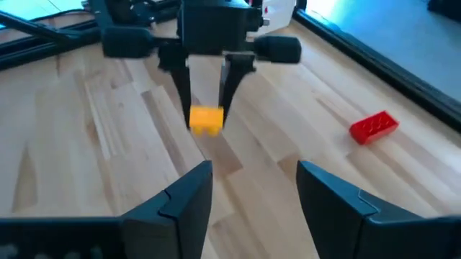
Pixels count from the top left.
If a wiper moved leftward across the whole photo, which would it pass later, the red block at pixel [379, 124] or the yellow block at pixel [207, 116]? The yellow block.
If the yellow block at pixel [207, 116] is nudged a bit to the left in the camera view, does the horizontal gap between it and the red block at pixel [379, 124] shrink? No.
